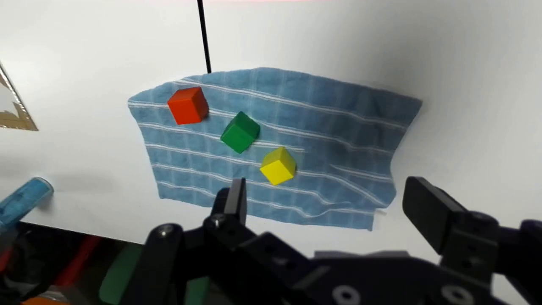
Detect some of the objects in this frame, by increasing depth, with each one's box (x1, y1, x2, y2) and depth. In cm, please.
- red cube: [167, 87, 209, 125]; 51.8 cm
- green cube: [221, 111, 260, 153]; 52.9 cm
- blue striped cloth: [128, 68, 421, 230]; 54.3 cm
- yellow cube: [260, 147, 296, 185]; 55.9 cm
- blue cylinder: [0, 177, 54, 233]; 81.2 cm

